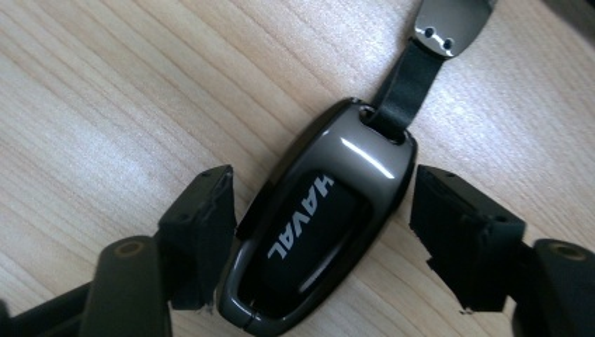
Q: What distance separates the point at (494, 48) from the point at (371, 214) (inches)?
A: I get 2.7 inches.
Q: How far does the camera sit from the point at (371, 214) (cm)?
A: 9.7 centimetres from the camera.
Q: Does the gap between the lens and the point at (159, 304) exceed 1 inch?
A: yes
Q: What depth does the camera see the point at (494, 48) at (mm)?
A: Maybe 100 millimetres.
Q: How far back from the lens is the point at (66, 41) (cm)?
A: It's roughly 10.6 centimetres from the lens.
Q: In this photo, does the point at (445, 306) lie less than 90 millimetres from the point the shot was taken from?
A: no
